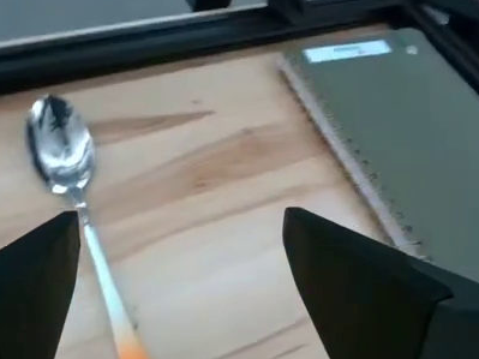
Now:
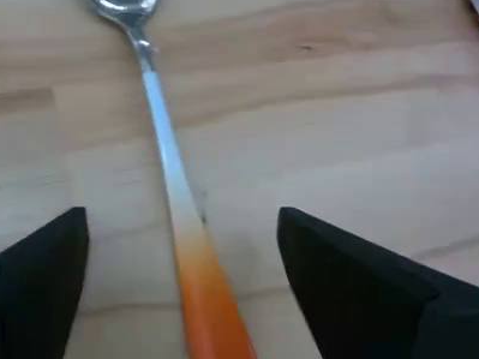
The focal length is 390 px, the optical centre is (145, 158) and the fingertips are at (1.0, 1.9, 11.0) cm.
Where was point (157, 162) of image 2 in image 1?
[99, 291]
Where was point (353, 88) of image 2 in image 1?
[236, 207]
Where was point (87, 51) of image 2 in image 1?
[44, 217]
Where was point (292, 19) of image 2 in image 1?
[189, 165]
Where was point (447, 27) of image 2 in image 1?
[303, 147]
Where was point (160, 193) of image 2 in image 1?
[103, 313]
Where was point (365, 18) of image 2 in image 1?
[243, 153]
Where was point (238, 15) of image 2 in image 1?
[150, 169]
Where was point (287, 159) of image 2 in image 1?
[192, 270]
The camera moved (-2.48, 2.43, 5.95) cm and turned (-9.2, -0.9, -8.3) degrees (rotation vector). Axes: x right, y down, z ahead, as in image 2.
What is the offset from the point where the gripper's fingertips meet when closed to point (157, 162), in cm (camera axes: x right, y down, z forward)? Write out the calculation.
Match in image 1: (99, 291)
Lens distortion: small
Without the rotation = (99, 291) rotated by (9.2, 0.9, 8.3) degrees = (93, 217)
Parallax in x = 93 − 157 = -64 px
Pixels from centre = 93 − 145 = -52 px
Depth = (focal length × move right − pixels from centre × move ahead) / parallax = (390 × (-2.48) − (-52) × 5.95) / (-64) = (-967.2 − (-309.4)) / (-64) = -657.8 / (-64) = 10.3 cm
Right of the camera = (x − centre x) × depth / focal length = (157 − 145) × 10.3 / 390 = 0.3 cm
Down from the camera = (y − centre y) × depth / focal length = (162 − 158) × 10.3 / 390 = 0.1 cm
From the fingertips = (right, down, depth) − fingertips = (0.3, 0.1, 10.3) − (1.0, 1.9, 11.0) = (-0.7, -1.8, -0.7) cm
Between the fingers? no
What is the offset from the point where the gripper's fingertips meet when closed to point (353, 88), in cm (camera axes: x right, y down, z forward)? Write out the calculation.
Match in image 1: (236, 207)
Lens distortion: small
Without the rotation = (236, 207) rotated by (9.2, 0.9, 8.3) degrees = (238, 157)
Parallax in x = 238 − 353 = -115 px
Pixels from centre = 238 − 145 = 93 px
Depth = (focal length × move right − pixels from centre × move ahead) / parallax = (390 × (-2.48) − 93 × 5.95) / (-115) = (-967.2 − 553.35) / (-115) = -1520.55 / (-115) = 13.2 cm
Right of the camera = (x − centre x) × depth / focal length = (353 − 145) × 13.2 / 390 = 7.0 cm
Down from the camera = (y − centre y) × depth / focal length = (88 − 158) × 13.2 / 390 = -2.4 cm
From the fingertips = (right, down, depth) − fingertips = (7.0, -2.4, 13.2) − (1.0, 1.9, 11.0) = (6.0, -4.3, 2.2) cm
Between the fingers? no
